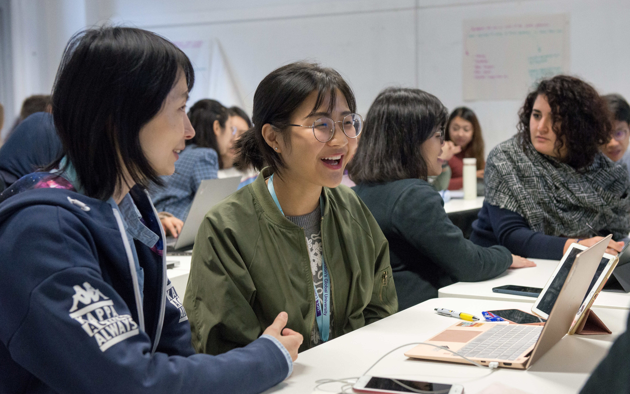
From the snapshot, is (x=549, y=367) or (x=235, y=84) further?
(x=235, y=84)

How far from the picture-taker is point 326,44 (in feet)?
18.9

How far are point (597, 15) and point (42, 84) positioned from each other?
5.63 meters

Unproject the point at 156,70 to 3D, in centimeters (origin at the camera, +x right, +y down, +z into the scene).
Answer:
(-26, -21, 92)

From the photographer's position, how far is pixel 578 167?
238 cm

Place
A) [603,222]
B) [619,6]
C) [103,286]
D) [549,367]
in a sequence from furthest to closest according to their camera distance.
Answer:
1. [619,6]
2. [603,222]
3. [549,367]
4. [103,286]

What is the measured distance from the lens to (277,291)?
137cm

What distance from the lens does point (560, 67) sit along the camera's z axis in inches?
198

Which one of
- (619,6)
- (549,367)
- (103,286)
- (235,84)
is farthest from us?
(235,84)

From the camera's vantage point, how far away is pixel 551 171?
2.33 meters

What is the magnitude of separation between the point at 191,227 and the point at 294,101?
1.13 metres

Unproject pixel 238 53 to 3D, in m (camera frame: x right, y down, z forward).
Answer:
(-0.83, -1.54, 6.07)

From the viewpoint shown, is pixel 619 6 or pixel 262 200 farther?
pixel 619 6

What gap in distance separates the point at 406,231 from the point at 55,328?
1.26 metres

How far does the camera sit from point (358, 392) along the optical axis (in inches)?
36.8

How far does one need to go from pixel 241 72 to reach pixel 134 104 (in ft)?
17.6

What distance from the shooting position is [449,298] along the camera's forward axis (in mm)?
1599

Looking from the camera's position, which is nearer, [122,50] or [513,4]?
[122,50]

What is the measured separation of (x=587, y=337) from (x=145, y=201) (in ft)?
3.18

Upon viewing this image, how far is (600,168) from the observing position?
241cm

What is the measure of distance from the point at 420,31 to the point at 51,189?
5.03m

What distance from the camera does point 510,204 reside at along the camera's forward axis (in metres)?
2.30

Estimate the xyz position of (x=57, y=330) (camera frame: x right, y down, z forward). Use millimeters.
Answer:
(-343, 177, 753)
